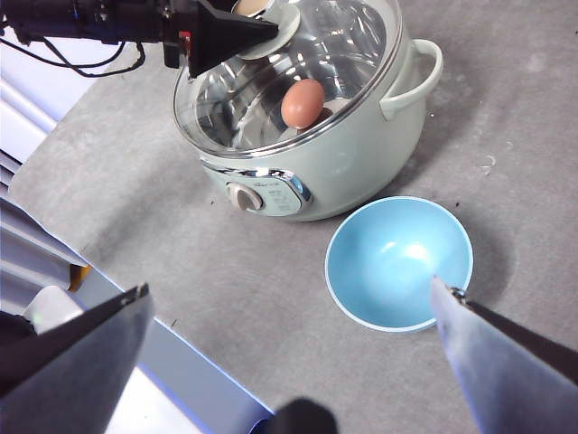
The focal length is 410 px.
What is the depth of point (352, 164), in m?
0.359
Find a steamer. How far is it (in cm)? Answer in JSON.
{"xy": [351, 163], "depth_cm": 35.8}
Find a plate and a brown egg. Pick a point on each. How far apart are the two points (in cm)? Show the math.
Plate: at (398, 263), depth ≈ 37.8 cm
Brown egg: at (303, 103), depth ≈ 42.9 cm
Gap across the image ≈ 18.4 cm
Depth gap = 42.9 - 37.8 = 5.1 cm
Distance = √(gap across the image² + depth gap²) = √(18.4² + 5.1²) = 19.1 cm
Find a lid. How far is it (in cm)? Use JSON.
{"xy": [342, 54], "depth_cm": 44.2}
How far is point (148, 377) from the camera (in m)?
0.449
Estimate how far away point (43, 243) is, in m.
1.505
